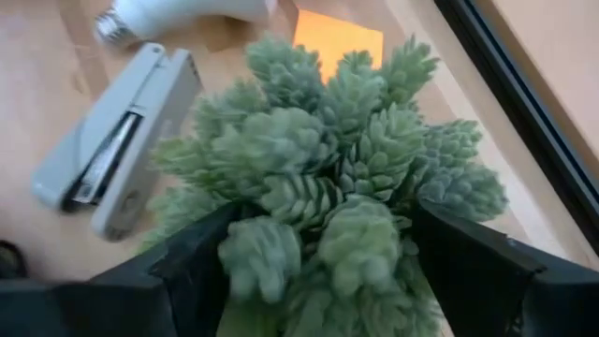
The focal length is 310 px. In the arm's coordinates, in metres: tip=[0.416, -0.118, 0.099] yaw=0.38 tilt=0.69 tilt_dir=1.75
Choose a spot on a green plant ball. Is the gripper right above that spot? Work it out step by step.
Green plant ball: pixel (327, 187)
Going straight down, the gripper lands at: (329, 220)
Error right in the image ≈ -0.003 m
Error up in the image ≈ 0.009 m
Image right, in the arm's axes = (cos(yaw), sin(yaw)) = (cos(0.38), sin(0.38)) = (0.929, 0.371)
Image up, in the arm's axes = (-sin(yaw), cos(yaw)) = (-0.371, 0.929)
Move = error right * image right + error up * image up = -0.003 * (0.929, 0.371) + 0.009 * (-0.371, 0.929) = (-0.006, 0.007) m
Goal = tip + move = (0.416, -0.118) + (-0.006, 0.007) = (0.410, -0.111) m
Distance to move = sqrt((-0.006)^2 + 0.007^2) = 0.009 m
Lined up (within 0.02 m)? 0.009 < 0.02, so yes
